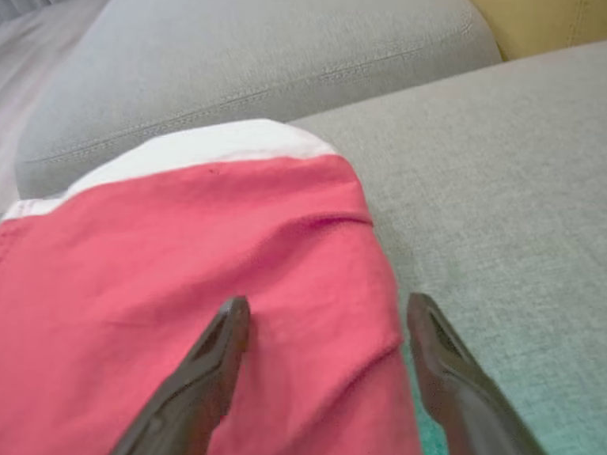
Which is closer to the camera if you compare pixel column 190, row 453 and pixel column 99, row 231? Pixel column 190, row 453.
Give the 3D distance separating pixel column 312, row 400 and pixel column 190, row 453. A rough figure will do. 31 mm.
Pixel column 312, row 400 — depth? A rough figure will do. 88 mm.
